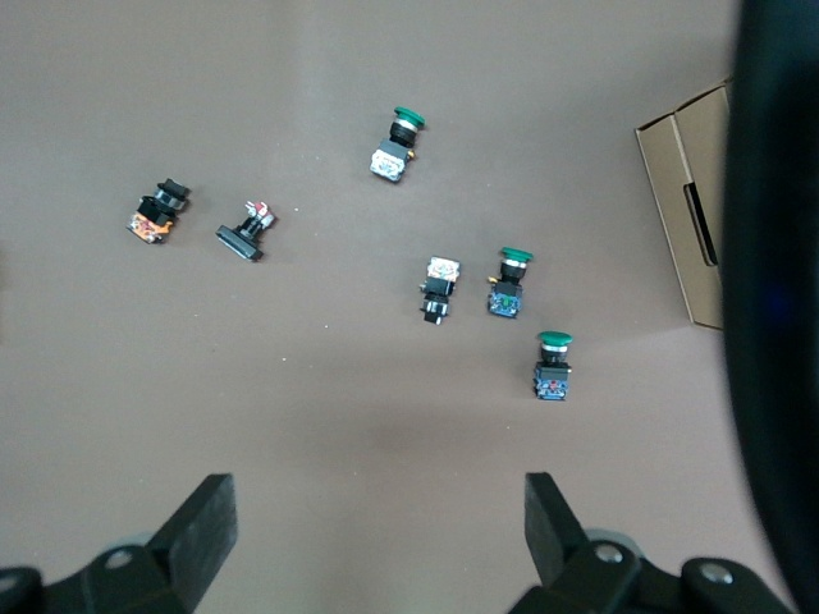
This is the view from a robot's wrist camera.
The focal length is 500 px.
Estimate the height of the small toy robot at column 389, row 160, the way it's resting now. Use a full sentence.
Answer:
In this pose, the height of the small toy robot at column 389, row 160 is 0.022 meters.
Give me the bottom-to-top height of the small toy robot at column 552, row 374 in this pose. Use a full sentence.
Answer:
As it sits, the small toy robot at column 552, row 374 is 0.025 meters tall.
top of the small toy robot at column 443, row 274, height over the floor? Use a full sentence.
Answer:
Measured up from the floor, the highest point of the small toy robot at column 443, row 274 is at 0.019 meters.
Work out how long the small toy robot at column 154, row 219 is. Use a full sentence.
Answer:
The longest visible dimension of the small toy robot at column 154, row 219 is 0.078 meters.
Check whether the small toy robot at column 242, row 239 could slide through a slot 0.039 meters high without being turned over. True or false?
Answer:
true
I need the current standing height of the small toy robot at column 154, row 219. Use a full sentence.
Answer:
The small toy robot at column 154, row 219 rises 0.029 meters from the floor.
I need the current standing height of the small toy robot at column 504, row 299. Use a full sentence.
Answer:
As it sits, the small toy robot at column 504, row 299 is 0.020 meters tall.
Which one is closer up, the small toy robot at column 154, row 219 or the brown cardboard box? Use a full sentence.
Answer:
The nearer to the camera, of the small toy robot at column 154, row 219 and the brown cardboard box, is the brown cardboard box.
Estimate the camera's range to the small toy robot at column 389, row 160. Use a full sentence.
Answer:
The distance from the camera to the small toy robot at column 389, row 160 is 0.559 meters.
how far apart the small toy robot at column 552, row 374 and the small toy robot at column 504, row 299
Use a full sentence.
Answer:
The 3D distance between the small toy robot at column 552, row 374 and the small toy robot at column 504, row 299 comes to 0.103 meters.
